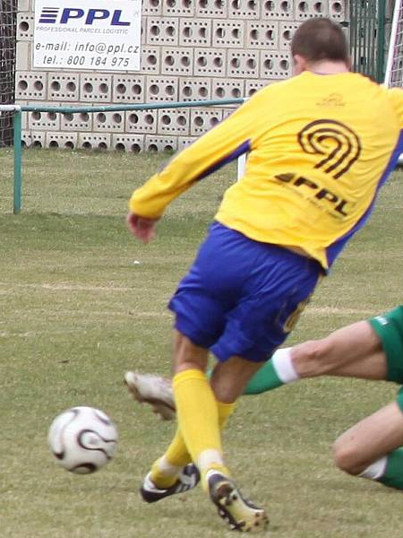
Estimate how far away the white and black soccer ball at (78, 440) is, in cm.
1093.7
